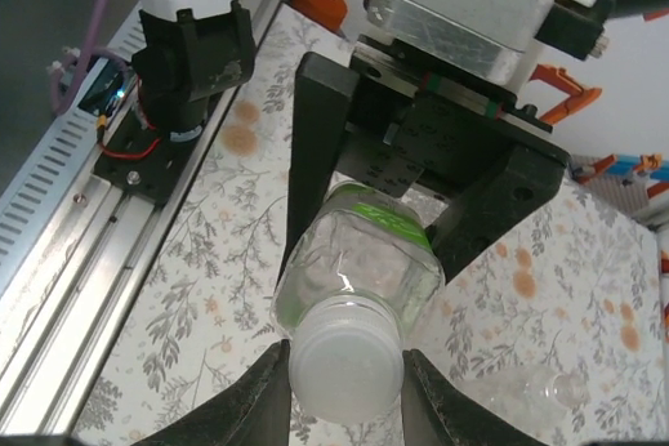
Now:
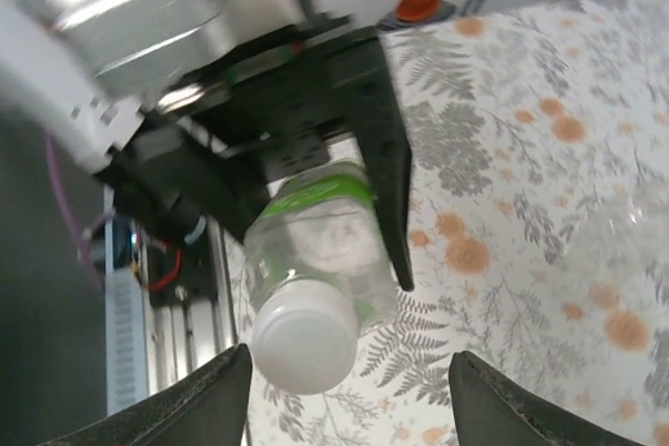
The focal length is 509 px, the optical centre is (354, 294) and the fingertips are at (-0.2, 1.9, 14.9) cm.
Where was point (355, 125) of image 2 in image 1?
[479, 205]
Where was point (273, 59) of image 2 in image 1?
[477, 104]
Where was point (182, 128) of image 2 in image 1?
[356, 81]
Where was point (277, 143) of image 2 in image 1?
[387, 154]
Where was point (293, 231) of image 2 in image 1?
[382, 249]
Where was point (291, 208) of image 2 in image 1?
[384, 226]
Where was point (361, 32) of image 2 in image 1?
[559, 152]
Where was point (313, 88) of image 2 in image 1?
[470, 148]
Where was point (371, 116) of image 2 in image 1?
[499, 212]
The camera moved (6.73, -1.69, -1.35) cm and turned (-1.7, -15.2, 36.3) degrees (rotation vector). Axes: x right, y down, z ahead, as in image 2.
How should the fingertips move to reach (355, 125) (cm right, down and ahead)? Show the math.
Match in image 1: (479, 205)
Lens distortion: small
Without the rotation = (479, 205) rotated by (1.7, 15.2, -36.3) degrees = (534, 75)
Disparity in x = 534 - 355 = 179 px
Pixels from centre = 534 - 354 = 180 px
Depth = (focal length * move right - pixels from centre * move ahead) / disparity = (509 * 6.73 - 180 * (-1.35)) / 179 = (3425.57 - (-243)) / 179 = 3668.57 / 179 = 20.5 cm
Right of the camera = (x - centre x) * depth / focal length = (355 - 354) * 20.5 / 509 = 0.0 cm
Down from the camera = (y - centre y) * depth / focal length = (125 - 294) * 20.5 / 509 = -6.8 cm
Offset = (right, down, depth) - fingertips = (0.0, -6.8, 20.5) - (-0.2, 1.9, 14.9) = (0.2, -8.7, 5.6) cm
Is that point where the fingertips would close? no
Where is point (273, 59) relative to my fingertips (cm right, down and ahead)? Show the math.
Match in image 1: (477, 104)
Lens distortion: small
Without the rotation = (477, 104) rotated by (1.7, 15.2, -36.3) degrees = (466, -9)
Disparity in x = 466 - 273 = 193 px
Pixels from centre = 466 - 354 = 112 px
Depth = (focal length * move right - pixels from centre * move ahead) / disparity = (509 * 6.73 - 112 * (-1.35)) / 193 = (3425.57 - (-151.2)) / 193 = 3576.77 / 193 = 18.5 cm
Right of the camera = (x - centre x) * depth / focal length = (273 - 354) * 18.5 / 509 = -2.9 cm
Down from the camera = (y - centre y) * depth / focal length = (59 - 294) * 18.5 / 509 = -8.5 cm
Offset = (right, down, depth) - fingertips = (-2.9, -8.5, 18.5) - (-0.2, 1.9, 14.9) = (-2.7, -10.4, 3.6) cm
Is that point where the fingertips would close? no
